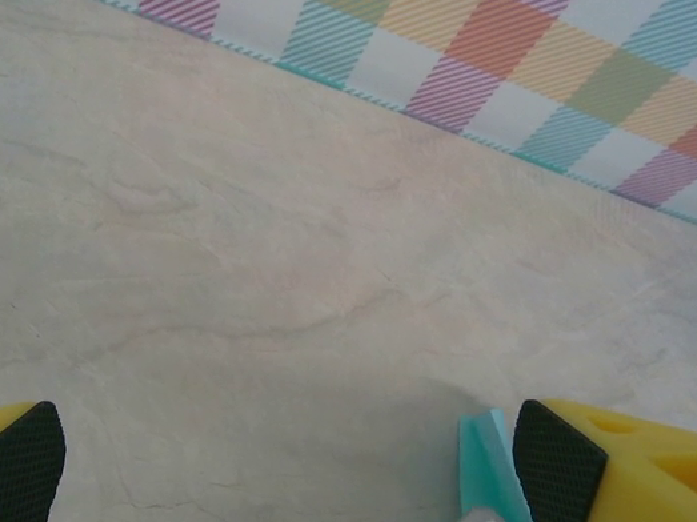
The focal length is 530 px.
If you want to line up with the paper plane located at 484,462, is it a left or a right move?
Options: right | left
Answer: right
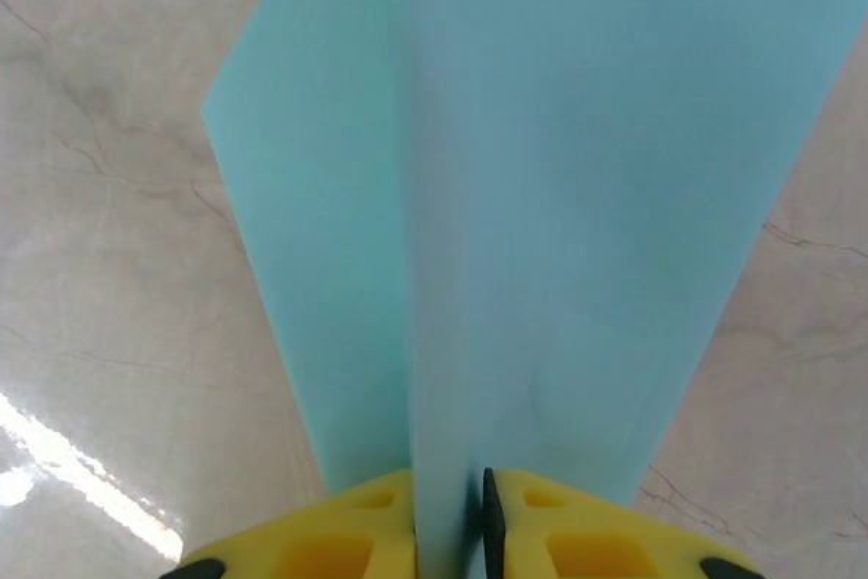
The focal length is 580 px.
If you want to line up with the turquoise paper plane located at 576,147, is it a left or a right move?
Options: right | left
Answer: right
